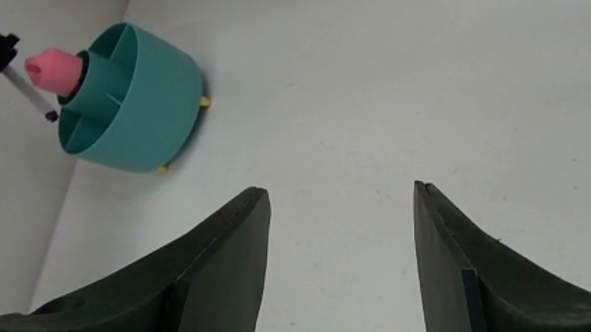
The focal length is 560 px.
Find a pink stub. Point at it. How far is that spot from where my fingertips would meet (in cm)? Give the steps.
Where the fingertips would meet: pixel (340, 197), depth ≈ 14.9 cm
Pink stub: pixel (54, 71), depth ≈ 51.7 cm
Ahead = object depth − fingertip depth = 51.7 − 14.9 = 36.8 cm
Right of the fingertips ≈ -28.0 cm
Down from the fingertips ≈ -7.0 cm
Total distance = √(ahead² + right² + down²) = √(36.8² + (-28.0)² + (-7.0)²) = 46.8 cm
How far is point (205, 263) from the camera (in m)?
0.092
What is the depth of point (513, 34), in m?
0.392
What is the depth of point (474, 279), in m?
0.083
